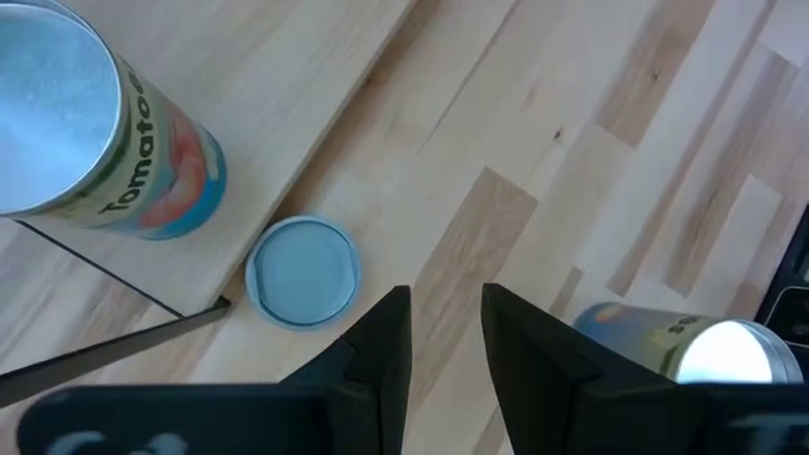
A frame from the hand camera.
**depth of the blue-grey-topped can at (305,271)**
24.0 cm.

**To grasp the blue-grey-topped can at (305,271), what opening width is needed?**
6.4 cm.

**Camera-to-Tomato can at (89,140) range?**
12.3 cm.

